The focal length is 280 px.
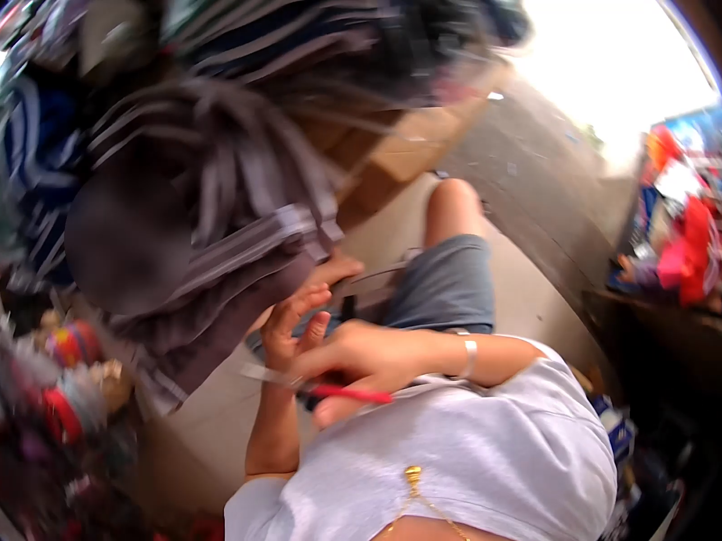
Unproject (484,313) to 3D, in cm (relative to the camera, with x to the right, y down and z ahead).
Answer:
(23.8, 8.0, 49.2)

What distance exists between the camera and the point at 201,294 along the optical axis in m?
0.232

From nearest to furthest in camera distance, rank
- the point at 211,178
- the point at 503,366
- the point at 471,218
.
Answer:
the point at 211,178
the point at 503,366
the point at 471,218

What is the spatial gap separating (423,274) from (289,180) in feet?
1.076

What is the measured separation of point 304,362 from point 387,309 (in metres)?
0.334

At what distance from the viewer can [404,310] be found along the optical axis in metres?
0.502

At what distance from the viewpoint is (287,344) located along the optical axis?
27.7cm

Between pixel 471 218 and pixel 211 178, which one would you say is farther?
pixel 471 218

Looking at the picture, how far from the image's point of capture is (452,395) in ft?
0.803

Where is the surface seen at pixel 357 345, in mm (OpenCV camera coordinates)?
(-2, 61, 221)

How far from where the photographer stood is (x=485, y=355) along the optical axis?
27.0 centimetres

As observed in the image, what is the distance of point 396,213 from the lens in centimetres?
101.2

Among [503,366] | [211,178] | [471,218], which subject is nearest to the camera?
[211,178]

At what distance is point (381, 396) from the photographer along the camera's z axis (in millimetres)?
218

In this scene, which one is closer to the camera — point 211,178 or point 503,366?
point 211,178

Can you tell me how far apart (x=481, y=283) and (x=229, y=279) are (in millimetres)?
434

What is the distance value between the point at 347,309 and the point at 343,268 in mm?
295

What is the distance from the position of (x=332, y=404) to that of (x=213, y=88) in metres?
0.288

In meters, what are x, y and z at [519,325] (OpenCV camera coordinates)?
(0.691, 0.231, 1.042)

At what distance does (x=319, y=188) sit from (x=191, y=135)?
0.139 metres

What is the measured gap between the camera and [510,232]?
1.000m

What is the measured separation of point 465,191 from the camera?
1.804ft
